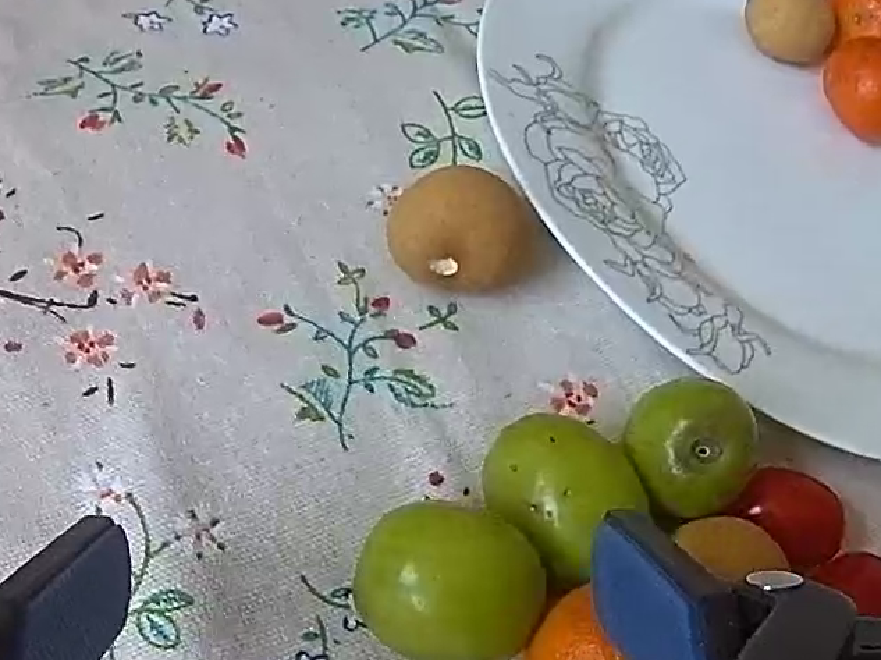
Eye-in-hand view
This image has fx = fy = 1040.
Left/right direction to push the white plate at <788, 254> to the green fruit at <448, 586>: left.
The photo shows the brown round fruit at <455, 229>, relative to the white plate at <788, 254>, on the left.
the on-screen vertical direction for getting the brown round fruit at <455, 229> to the green fruit at <448, 586> is down
Camera depth of the green fruit at <448, 586> relative to the white plate at <788, 254>: closer.
